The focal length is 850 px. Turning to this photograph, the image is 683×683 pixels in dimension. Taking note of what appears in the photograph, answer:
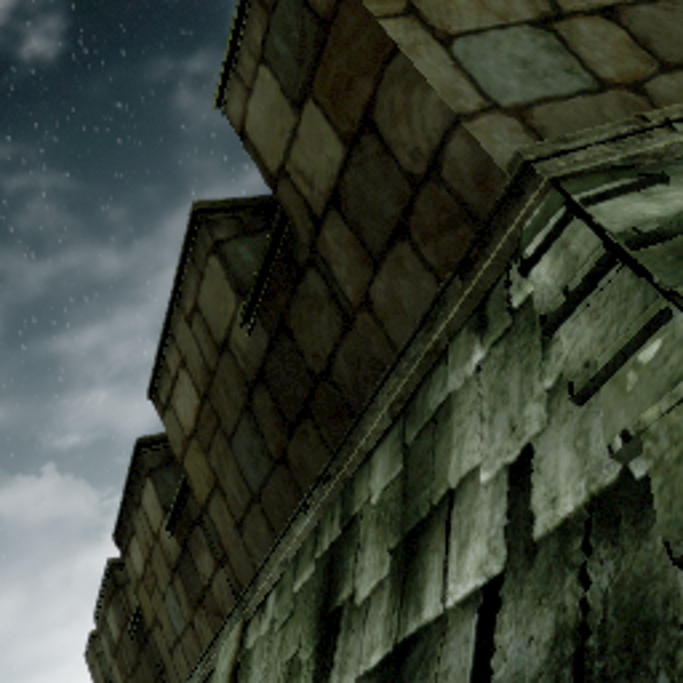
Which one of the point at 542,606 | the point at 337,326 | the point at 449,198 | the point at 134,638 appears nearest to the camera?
the point at 542,606

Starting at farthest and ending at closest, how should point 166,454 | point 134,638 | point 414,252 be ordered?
point 134,638, point 166,454, point 414,252

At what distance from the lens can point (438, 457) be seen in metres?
3.06

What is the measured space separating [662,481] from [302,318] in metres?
3.06

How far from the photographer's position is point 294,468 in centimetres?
532

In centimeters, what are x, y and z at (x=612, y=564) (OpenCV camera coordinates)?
(49, 39, 184)

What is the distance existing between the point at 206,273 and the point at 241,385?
747mm

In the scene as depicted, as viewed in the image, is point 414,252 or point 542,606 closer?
point 542,606

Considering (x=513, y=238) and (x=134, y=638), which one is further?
(x=134, y=638)

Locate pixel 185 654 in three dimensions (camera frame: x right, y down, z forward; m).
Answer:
(-1.57, 2.88, 8.96)

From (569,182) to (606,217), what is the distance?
1.05 feet

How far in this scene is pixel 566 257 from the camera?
2.27 meters

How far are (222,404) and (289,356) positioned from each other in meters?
1.33

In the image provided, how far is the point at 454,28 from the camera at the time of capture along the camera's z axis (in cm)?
335

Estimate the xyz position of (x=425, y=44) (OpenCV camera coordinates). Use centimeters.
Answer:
(33, -117, 326)

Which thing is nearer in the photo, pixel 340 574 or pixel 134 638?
pixel 340 574

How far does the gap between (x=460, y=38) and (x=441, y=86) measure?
0.33 metres

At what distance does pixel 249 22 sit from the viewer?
405cm

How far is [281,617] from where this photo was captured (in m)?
4.99

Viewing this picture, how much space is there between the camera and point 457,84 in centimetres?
317

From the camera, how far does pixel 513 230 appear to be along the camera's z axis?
107 inches

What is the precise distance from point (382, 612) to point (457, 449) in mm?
723

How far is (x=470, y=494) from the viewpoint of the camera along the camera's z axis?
8.96ft
